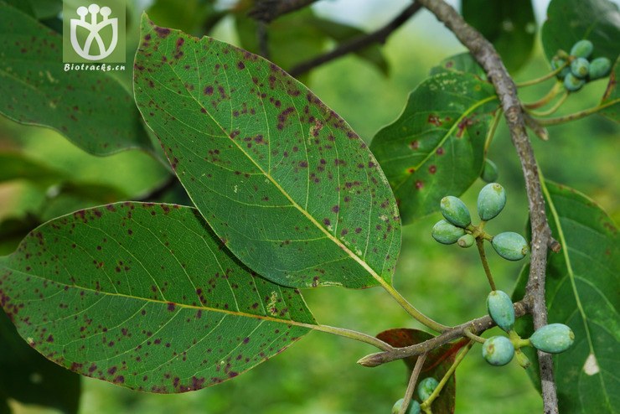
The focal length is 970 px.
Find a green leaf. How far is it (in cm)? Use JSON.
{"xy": [268, 163], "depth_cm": 32.1}
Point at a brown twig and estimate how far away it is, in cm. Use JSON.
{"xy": [438, 339], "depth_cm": 30.0}
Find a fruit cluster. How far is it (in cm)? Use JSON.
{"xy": [473, 233], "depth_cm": 32.0}
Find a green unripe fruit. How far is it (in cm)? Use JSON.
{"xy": [553, 338], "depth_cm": 28.6}
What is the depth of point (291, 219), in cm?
32.5
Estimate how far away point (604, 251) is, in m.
0.399
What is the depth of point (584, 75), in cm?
40.6
